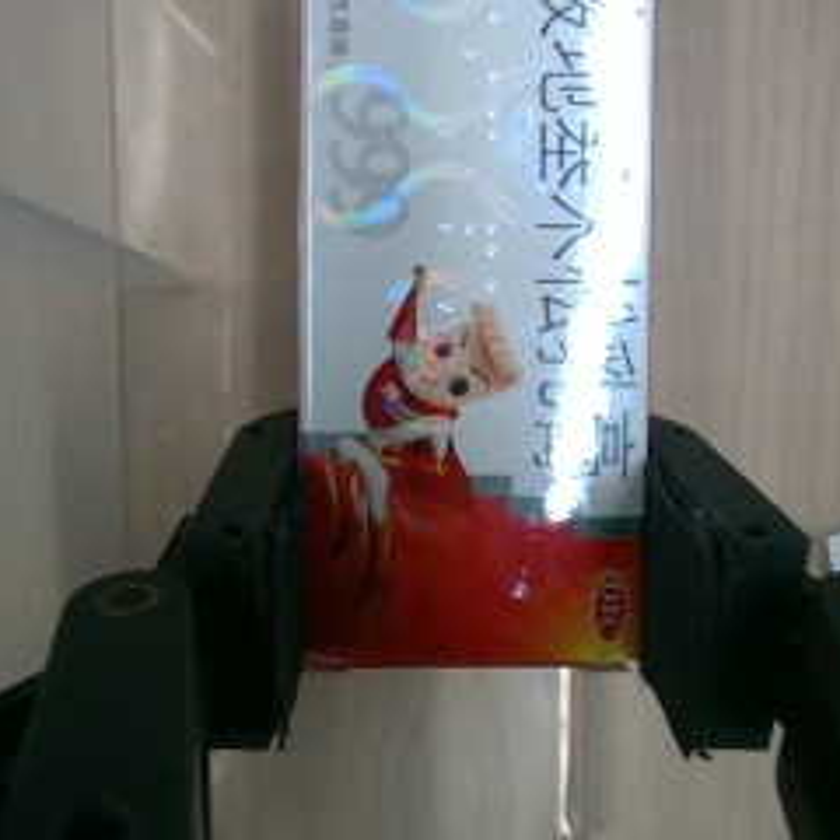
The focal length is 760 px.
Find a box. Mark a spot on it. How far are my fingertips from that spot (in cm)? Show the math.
Where the fingertips would meet: at (454, 478), depth ≈ 11.2 cm
Box: at (474, 99), depth ≈ 8.7 cm
Ahead = object depth - fingertip depth = 8.7 - 11.2 = -2.5 cm
Right of the fingertips ≈ 0.0 cm
Down from the fingertips ≈ -4.5 cm
Distance = sqrt(ahead^2 + right^2 + down^2) = sqrt((-2.5)^2 + 0.0^2 + (-4.5)^2) = 5.1 cm
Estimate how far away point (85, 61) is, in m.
0.133
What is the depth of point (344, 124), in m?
0.088
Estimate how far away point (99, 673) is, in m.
0.061
